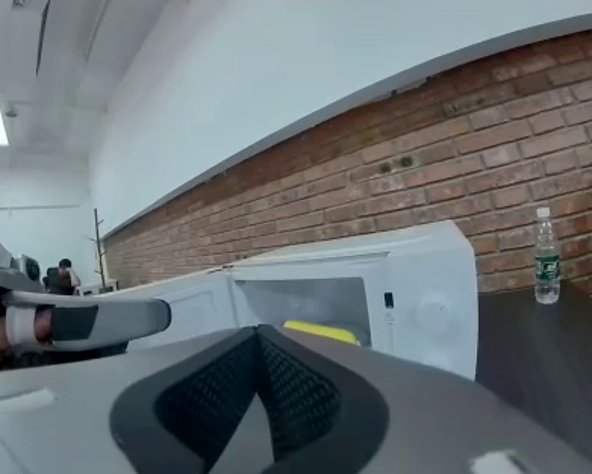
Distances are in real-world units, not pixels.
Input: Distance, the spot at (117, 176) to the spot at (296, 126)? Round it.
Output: 7 feet.
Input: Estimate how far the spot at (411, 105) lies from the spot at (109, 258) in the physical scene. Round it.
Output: 13 feet.
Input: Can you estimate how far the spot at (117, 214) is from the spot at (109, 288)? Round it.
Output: 4 feet.
